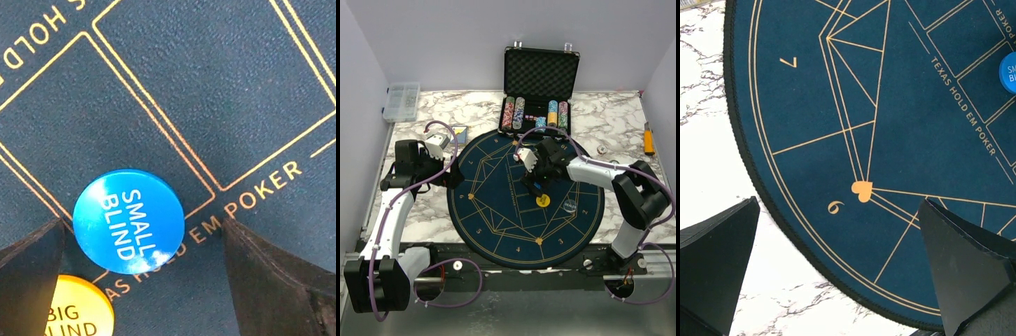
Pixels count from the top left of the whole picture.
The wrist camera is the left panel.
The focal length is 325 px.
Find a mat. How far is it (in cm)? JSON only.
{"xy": [236, 83], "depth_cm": 13.2}
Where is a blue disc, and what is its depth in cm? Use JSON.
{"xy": [128, 223], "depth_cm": 14.4}
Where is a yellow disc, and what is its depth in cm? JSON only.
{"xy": [77, 321], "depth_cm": 16.2}
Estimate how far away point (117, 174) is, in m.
0.138
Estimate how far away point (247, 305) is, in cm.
10.0
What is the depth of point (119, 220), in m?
0.144
